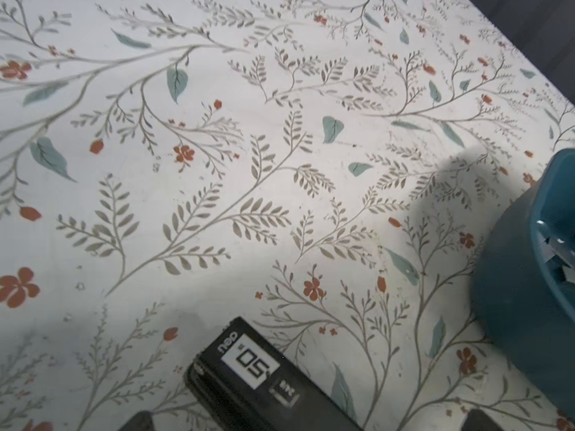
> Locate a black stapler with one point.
(x=294, y=420)
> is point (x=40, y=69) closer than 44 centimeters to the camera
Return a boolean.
true
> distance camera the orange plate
not in frame
